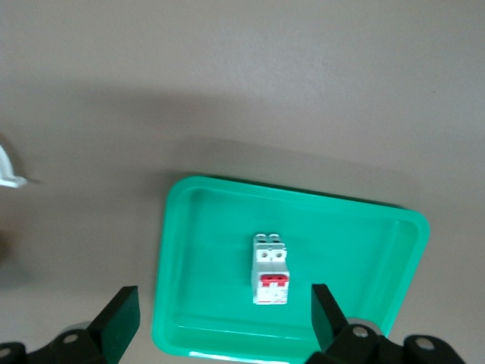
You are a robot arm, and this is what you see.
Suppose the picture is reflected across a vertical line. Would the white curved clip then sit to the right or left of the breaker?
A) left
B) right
B

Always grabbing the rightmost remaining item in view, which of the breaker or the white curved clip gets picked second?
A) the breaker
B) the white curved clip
B

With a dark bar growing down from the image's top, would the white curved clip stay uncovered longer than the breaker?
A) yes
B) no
B

